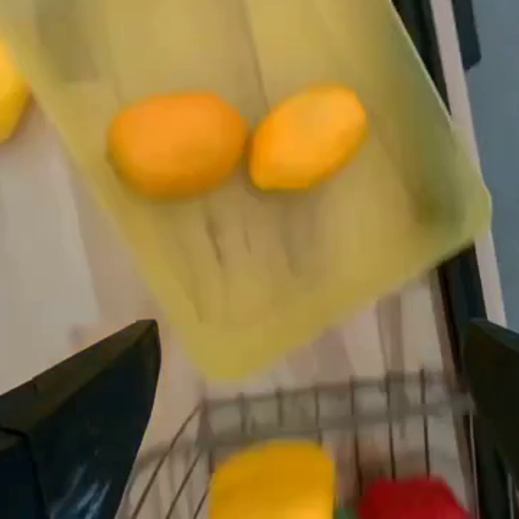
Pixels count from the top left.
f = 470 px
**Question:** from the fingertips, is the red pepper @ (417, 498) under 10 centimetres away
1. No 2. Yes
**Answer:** 1

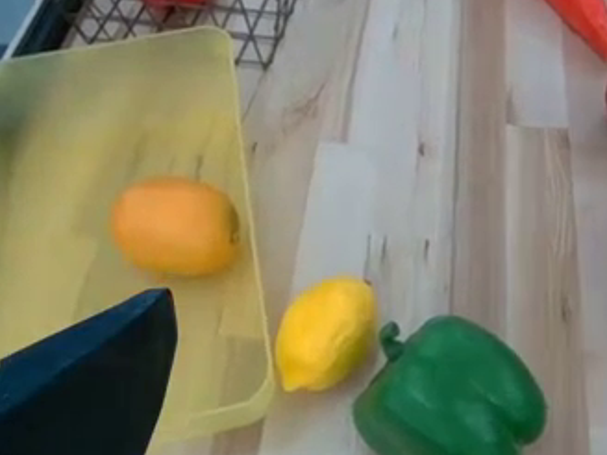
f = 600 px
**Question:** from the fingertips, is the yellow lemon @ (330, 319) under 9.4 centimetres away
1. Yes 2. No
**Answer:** 2

